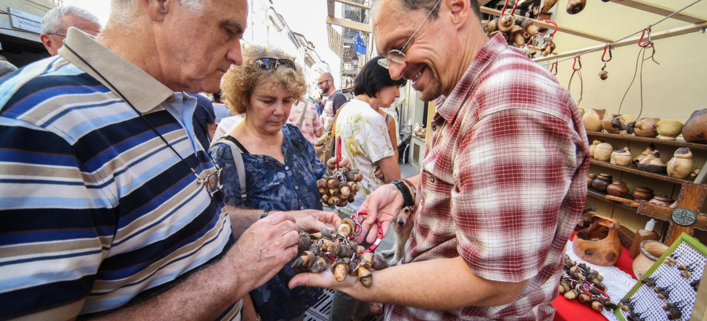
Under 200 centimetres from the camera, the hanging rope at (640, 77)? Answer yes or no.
yes

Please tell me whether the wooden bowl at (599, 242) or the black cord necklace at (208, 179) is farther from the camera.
The wooden bowl.

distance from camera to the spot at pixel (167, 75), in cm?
The camera is 53.4 centimetres from the spot at pixel (167, 75).

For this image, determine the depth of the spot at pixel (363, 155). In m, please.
The depth is 1.226 metres.

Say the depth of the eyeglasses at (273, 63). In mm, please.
Somewhere near 941 millimetres.

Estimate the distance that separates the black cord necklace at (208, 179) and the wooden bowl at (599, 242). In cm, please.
114.6 centimetres or so.

